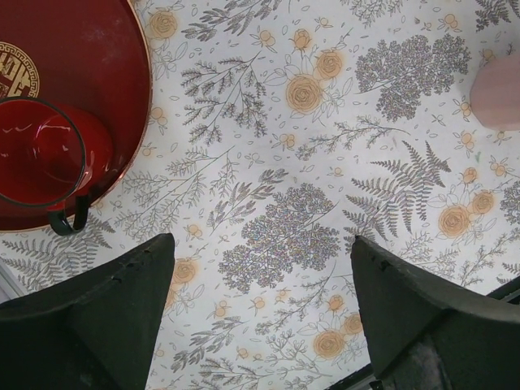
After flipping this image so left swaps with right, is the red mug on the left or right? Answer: right
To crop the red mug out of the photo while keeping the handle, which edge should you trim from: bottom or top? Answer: top
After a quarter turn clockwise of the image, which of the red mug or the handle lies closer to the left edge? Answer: the handle
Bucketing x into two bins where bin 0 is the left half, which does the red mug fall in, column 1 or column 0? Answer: column 0
